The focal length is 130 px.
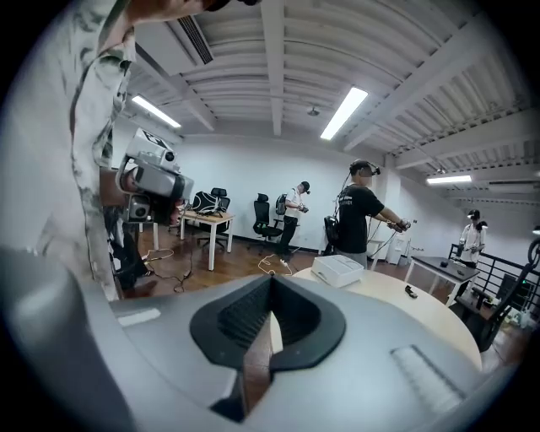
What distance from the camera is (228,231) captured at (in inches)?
118.42

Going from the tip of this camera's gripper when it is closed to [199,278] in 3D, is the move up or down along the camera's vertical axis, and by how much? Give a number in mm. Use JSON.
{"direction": "down", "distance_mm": 811}

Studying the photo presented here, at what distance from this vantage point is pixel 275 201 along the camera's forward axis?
3.006 m

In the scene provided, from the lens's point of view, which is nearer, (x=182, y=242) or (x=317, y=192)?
(x=182, y=242)

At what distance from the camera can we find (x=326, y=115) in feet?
6.775

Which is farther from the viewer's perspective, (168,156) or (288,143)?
(288,143)

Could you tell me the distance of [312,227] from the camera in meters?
2.995

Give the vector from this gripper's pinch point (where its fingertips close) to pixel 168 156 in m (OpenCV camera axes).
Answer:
(-0.177, -0.152, 0.071)

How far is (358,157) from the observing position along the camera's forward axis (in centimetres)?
272.2

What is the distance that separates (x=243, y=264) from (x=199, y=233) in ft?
5.496

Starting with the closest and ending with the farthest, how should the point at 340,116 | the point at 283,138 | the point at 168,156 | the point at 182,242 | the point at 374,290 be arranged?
the point at 168,156 → the point at 374,290 → the point at 340,116 → the point at 182,242 → the point at 283,138

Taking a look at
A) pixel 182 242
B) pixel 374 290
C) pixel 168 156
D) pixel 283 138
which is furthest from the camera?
pixel 283 138

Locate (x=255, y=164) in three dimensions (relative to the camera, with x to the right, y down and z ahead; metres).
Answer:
(-0.405, -1.150, 2.948)

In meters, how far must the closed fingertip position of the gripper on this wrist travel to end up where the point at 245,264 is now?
2.142

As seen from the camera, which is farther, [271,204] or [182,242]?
[271,204]

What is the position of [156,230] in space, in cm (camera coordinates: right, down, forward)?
(-195.0, 30.9, 170.0)

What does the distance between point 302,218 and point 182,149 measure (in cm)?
384.9

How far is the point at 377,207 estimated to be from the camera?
2.655 ft

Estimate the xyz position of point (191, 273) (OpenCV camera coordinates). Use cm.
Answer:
(-109.8, 83.3, 145.7)

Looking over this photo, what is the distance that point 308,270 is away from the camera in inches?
28.06

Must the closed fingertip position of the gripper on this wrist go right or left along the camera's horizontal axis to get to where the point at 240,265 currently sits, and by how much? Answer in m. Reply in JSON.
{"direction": "left", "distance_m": 0.521}

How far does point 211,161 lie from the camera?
2.992 metres

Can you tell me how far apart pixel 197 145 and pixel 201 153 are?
30.3 centimetres

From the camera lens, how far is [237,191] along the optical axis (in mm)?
3032

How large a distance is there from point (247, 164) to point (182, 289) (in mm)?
2765

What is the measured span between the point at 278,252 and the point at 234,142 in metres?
2.886

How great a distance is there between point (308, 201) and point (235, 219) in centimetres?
183.3
